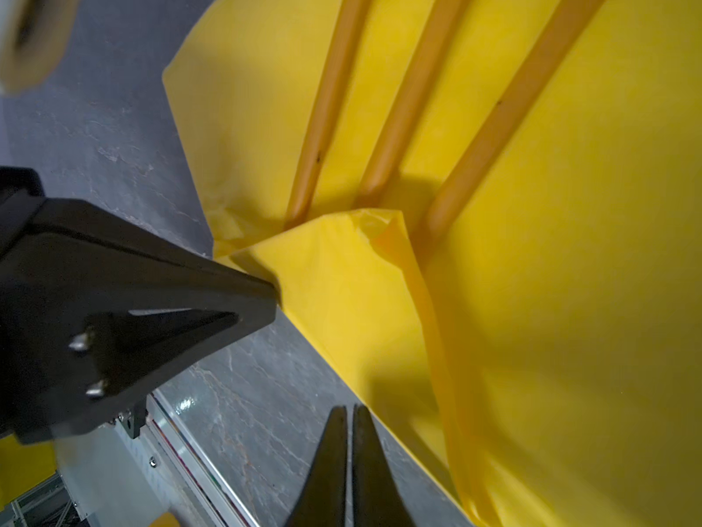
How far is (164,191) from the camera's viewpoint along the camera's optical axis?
183 mm

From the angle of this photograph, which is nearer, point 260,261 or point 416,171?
point 416,171

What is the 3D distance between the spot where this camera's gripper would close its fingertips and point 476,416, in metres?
0.043

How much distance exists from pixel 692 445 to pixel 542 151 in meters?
0.074

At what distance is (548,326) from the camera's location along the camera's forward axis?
0.082 metres

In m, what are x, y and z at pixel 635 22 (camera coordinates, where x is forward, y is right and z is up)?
(0.061, 0.059, 0.047)

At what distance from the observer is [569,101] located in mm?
69

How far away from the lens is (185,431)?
23.7cm

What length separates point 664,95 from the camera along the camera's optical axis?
6.1 centimetres

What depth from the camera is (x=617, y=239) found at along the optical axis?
70mm

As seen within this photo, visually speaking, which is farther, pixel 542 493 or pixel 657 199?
pixel 542 493

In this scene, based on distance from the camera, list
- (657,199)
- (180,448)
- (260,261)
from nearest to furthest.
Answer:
(657,199) < (260,261) < (180,448)

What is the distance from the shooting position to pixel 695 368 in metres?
0.068

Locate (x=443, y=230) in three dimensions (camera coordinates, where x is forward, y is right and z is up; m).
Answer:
(0.090, 0.028, 0.010)

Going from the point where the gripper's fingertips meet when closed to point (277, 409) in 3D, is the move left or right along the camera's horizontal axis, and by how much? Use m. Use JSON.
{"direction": "left", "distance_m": 0.038}

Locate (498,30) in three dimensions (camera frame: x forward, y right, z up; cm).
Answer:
(7.2, 3.7, 5.5)

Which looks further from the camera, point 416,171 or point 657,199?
point 416,171

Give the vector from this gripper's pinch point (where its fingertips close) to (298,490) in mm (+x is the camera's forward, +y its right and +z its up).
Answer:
(73, -28, -71)

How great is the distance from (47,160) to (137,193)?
0.647 ft

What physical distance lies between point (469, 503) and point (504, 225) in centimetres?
7.5

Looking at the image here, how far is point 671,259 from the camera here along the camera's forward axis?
0.066 meters

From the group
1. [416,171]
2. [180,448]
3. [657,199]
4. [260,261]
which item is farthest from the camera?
[180,448]

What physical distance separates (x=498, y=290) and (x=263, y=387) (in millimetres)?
134

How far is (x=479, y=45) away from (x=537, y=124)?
0.97 inches

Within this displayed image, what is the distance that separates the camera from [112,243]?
9.8 cm

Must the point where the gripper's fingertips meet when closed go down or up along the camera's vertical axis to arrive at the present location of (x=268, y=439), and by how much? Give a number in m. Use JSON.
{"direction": "down", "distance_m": 0.048}

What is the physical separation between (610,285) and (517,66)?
2.18 inches
